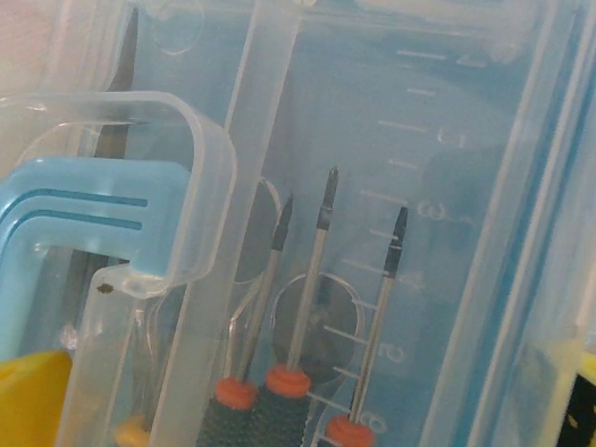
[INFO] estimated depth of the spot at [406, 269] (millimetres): 181
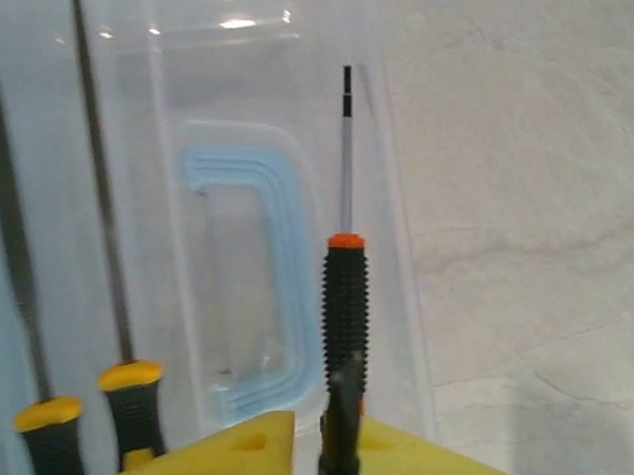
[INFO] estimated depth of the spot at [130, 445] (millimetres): 154
